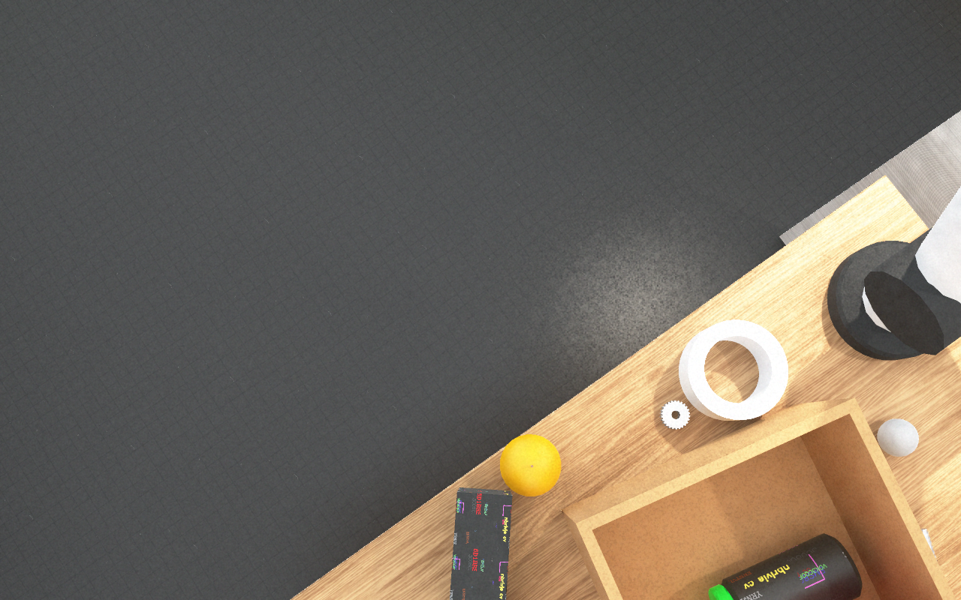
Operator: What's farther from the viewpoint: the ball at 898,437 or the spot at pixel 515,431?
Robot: spot at pixel 515,431
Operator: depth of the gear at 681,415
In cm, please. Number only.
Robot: 102.2
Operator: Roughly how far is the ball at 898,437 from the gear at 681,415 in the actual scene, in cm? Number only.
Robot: 23.7
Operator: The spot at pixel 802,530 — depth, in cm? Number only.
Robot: 100.9
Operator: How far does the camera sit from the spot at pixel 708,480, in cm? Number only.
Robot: 101.8
